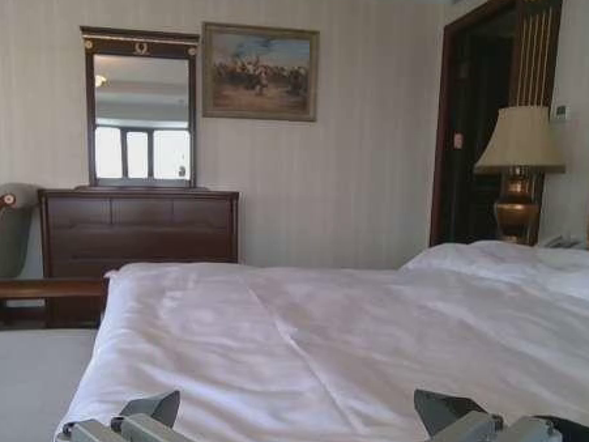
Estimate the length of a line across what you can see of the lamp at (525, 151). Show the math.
Physical span ≈ 59.2 cm
Edge pixels: (497, 222), (544, 107)
Apparent span = sqrt((544 - 497)^2 + (222 - 107)^2) = 124 px
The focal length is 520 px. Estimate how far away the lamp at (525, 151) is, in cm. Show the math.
Distance from the camera = focal length * physical span / apparent span = 520 * 59.2 / 124 = 248.3 cm
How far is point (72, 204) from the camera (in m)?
2.96
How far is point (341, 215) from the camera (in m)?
3.82
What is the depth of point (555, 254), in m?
1.65
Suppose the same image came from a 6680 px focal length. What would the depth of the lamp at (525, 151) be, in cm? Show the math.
Distance from the camera = focal length * physical span / apparent span = 6680 * 59.2 / 124 = 3189.2 cm
